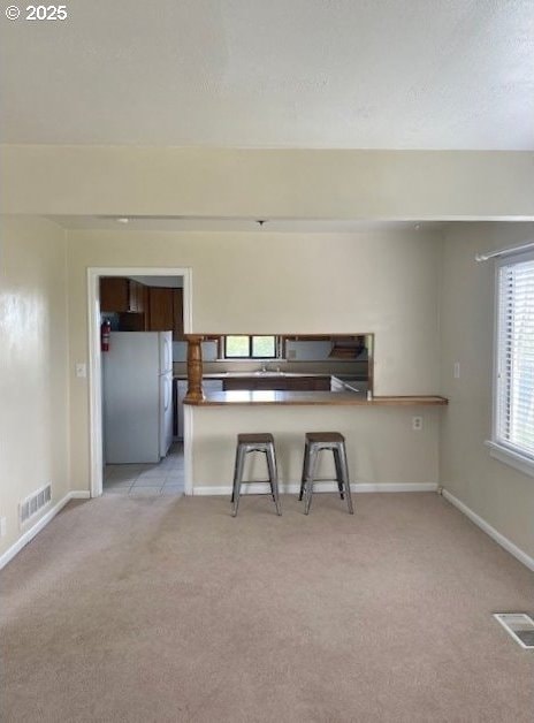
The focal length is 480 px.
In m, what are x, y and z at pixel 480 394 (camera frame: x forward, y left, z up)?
(3.56, -1.60, -0.25)

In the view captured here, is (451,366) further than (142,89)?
Yes

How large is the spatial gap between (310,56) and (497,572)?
9.50ft

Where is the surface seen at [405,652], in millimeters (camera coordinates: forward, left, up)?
(2145, -626, -1312)

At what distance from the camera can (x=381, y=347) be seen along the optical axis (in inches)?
168

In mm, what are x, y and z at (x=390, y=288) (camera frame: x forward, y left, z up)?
(4254, -1108, 654)

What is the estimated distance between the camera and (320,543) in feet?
10.7

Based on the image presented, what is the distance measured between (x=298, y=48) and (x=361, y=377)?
531 cm

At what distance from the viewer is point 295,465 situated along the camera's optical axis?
14.1 feet

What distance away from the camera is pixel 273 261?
4168 mm

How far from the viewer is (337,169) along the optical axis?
2.27 m

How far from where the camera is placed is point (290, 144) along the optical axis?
2.21 meters

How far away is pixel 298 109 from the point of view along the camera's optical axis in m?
1.89

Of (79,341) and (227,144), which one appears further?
(79,341)

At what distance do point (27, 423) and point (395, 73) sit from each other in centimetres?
302

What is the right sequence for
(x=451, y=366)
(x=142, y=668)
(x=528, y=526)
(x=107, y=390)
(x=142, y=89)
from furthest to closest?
(x=107, y=390), (x=451, y=366), (x=528, y=526), (x=142, y=668), (x=142, y=89)

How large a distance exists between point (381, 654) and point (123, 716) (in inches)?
43.6

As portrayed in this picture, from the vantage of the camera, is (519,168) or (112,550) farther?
(112,550)

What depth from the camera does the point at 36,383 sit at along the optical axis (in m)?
3.43

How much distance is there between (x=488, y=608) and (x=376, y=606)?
58 centimetres

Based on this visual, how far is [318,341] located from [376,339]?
8.00ft

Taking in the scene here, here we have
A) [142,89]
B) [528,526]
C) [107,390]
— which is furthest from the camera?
[107,390]

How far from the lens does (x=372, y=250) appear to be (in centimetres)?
423
